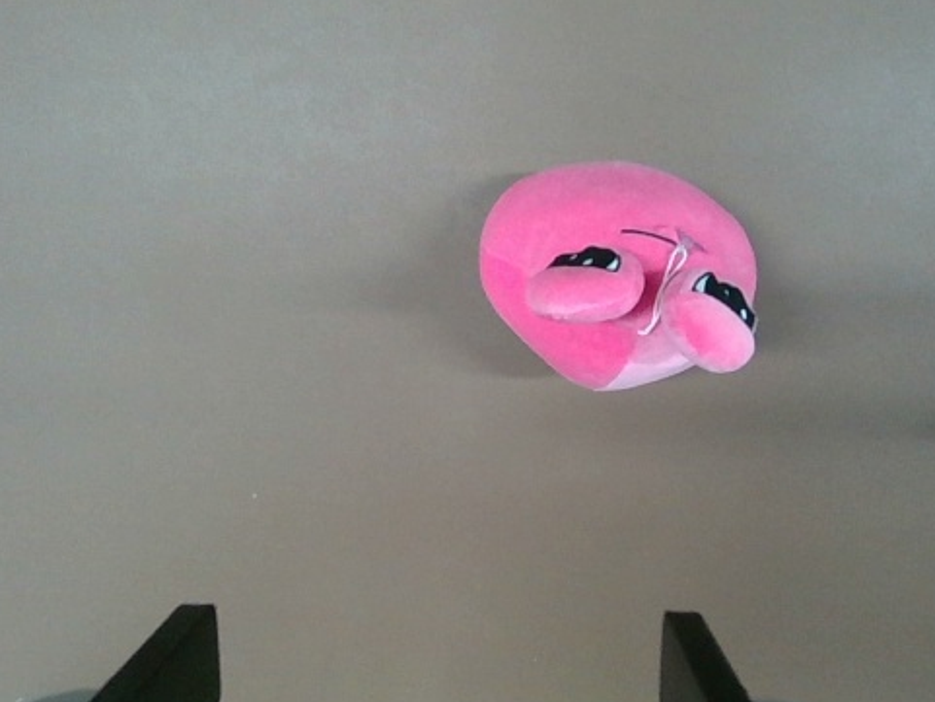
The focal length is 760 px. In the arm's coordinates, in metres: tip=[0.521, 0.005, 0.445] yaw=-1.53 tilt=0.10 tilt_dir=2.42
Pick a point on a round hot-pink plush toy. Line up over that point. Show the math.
Round hot-pink plush toy: at (619, 269)
Where the gripper would land: (514, 362)
Gap right in the picture ≈ 0.062 m
Gap up in the picture ≈ 0.077 m
Picture right, in the arm's axes = (cos(yaw), sin(yaw)) = (cos(-1.53), sin(-1.53)) = (0.041, -0.999)
Picture up, in the arm's axes = (-sin(yaw), cos(yaw)) = (0.999, 0.041)
Move = gap right × picture right + gap up × picture up = 0.062 × (0.041, -0.999) + 0.077 × (0.999, 0.041) = (0.079, -0.059) m
Target = tip + move = (0.521, 0.005) + (0.079, -0.059) = (0.600, -0.054) m
Distance to move = √(0.079² + (-0.059)²) = 0.099 m
Lined up before moving (within 0.02 m)? 0.099 ≥ 0.02, so no
